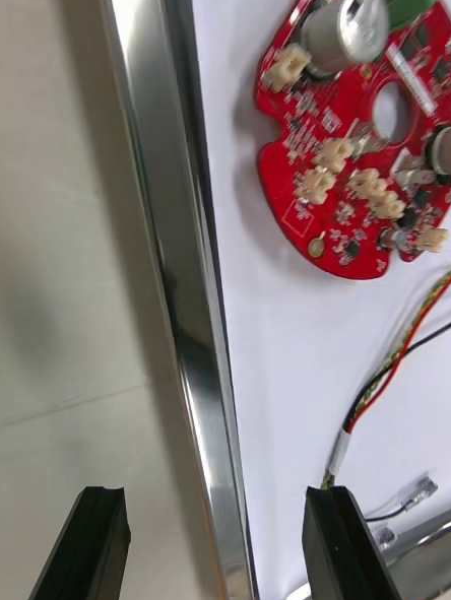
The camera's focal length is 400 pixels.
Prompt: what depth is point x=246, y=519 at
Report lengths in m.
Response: 0.18 m

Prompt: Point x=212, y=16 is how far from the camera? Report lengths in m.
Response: 0.11 m

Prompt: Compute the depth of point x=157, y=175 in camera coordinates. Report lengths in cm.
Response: 11 cm

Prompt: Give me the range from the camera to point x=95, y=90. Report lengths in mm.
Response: 101 mm

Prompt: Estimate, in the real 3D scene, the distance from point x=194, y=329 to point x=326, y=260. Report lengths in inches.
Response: 2 in

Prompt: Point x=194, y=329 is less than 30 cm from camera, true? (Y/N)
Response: Y

